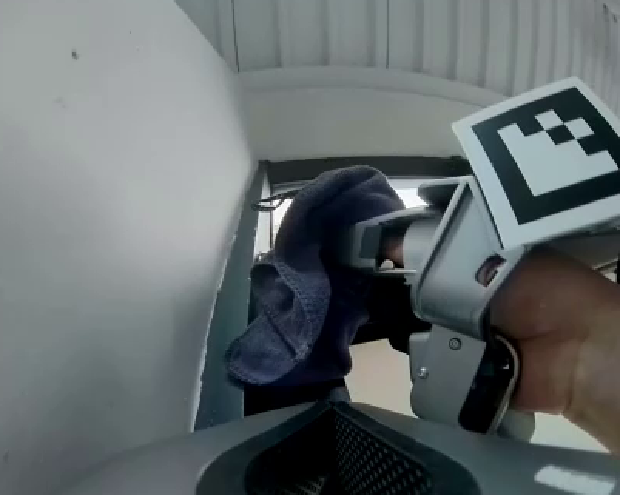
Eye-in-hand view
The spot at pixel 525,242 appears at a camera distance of 0.064m.
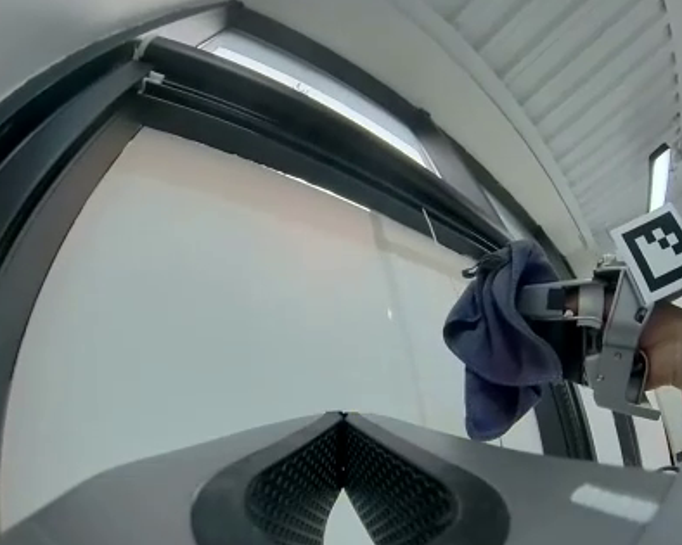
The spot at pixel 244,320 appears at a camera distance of 0.230m.
